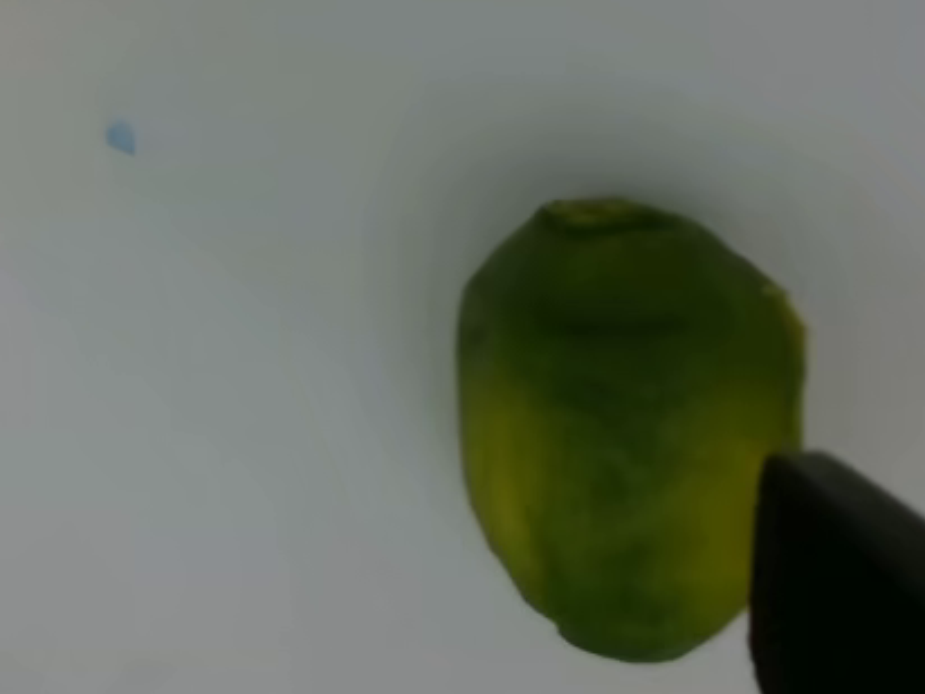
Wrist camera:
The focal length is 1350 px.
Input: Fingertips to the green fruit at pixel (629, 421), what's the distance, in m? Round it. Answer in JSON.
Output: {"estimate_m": 0.12}
